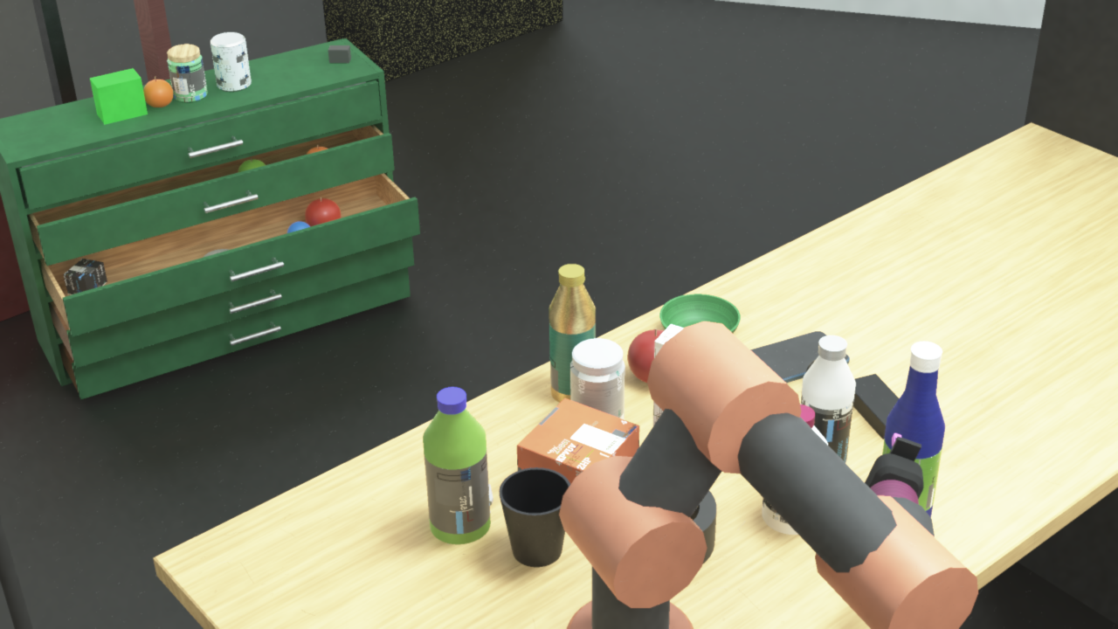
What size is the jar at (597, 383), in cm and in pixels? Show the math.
Actual size: about 8.1 cm
Opposite edges: (597, 339), (597, 409)
Apparent size = 409 - 339 = 70 px
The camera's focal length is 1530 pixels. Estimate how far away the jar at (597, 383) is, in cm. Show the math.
Distance from the camera = focal length * actual size / apparent size = 1530 * 8.1 / 70 = 177.0 cm
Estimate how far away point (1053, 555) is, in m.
2.77
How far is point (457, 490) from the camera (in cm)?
160.3
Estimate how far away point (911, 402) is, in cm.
155.4
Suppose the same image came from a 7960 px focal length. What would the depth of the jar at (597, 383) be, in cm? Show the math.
Distance from the camera = focal length * actual size / apparent size = 7960 * 8.1 / 70 = 921.1 cm
